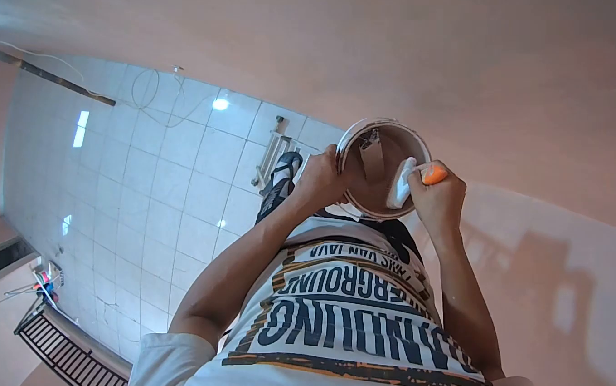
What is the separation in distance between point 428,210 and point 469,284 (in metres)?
0.131

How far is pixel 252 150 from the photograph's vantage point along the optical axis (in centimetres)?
235.2

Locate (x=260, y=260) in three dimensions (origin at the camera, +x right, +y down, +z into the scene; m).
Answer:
(-0.071, 0.097, 0.399)

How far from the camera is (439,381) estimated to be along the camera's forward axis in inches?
6.87

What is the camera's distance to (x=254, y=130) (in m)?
2.352

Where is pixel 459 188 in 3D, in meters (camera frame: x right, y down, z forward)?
(0.224, -0.010, 0.373)

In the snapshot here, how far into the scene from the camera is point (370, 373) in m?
0.184

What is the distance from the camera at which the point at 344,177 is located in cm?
46.9

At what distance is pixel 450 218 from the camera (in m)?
0.364

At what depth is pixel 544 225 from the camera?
857 mm

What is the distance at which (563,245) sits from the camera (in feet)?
2.410

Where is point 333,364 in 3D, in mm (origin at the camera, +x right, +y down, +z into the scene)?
(17, 135, 192)

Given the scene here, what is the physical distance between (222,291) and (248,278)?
45 millimetres

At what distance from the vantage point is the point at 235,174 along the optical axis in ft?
7.894

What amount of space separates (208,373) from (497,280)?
136.4 centimetres
